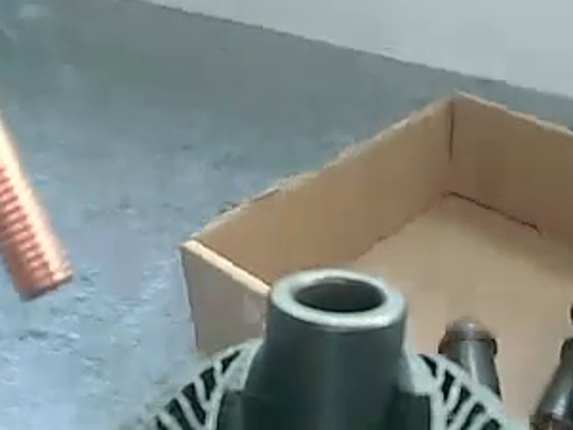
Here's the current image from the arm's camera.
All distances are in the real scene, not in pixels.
Going straight from the point at (x=509, y=233) to the point at (x=533, y=366) covers 8.1 cm.
Straight-line distance, the point at (x=493, y=257) to the point at (x=301, y=170): 11.8 cm.
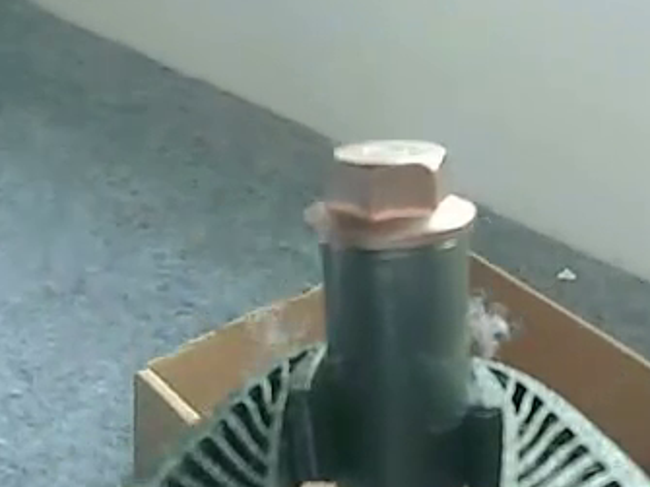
Going straight from the point at (x=423, y=315) to the point at (x=390, y=470) covers 2.1 cm.
Straight-line distance, the point at (x=233, y=200) to the point at (x=299, y=80): 12.0 cm.
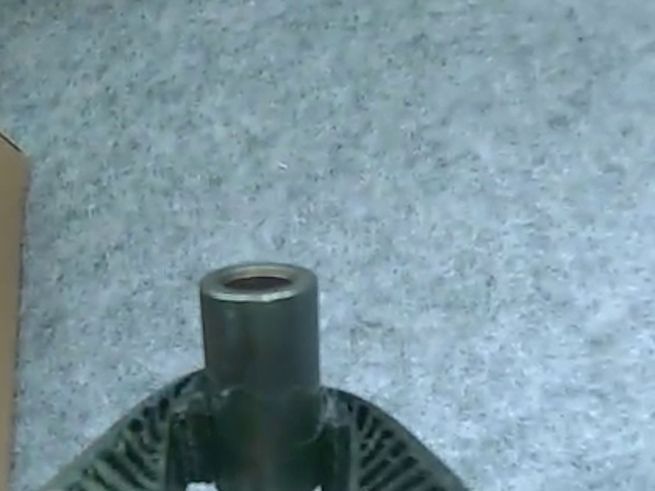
Going straight from the point at (x=41, y=383) to the point at (x=335, y=44) covers 13.7 cm.
Straight-line distance, the point at (x=547, y=454) to the point at (x=460, y=374): 2.8 cm.
